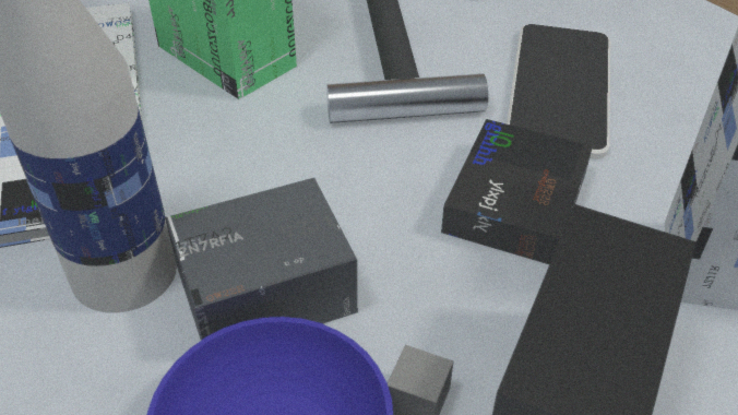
How far away from the viewer does the surface at x=346, y=270 sit?

43.6 cm.

How far away does the bowl located at x=270, y=414 sit from the point where this was shot?

41.7 cm.

Please tell me the depth of the phone located at x=563, y=85 as seen from the camera.

60.1 cm.

Pick the nearer of the surface at x=54, y=225 and the box located at x=516, y=190.

The surface at x=54, y=225.

How far are the box located at x=516, y=190 and the bowl located at x=270, y=414 from each other?

19.7 cm.

what's the real distance the surface at x=37, y=212 to the phone located at x=563, y=85

36.4 cm.

How far into the scene is the surface at x=585, y=406, counting from the camera?

32.3 cm.

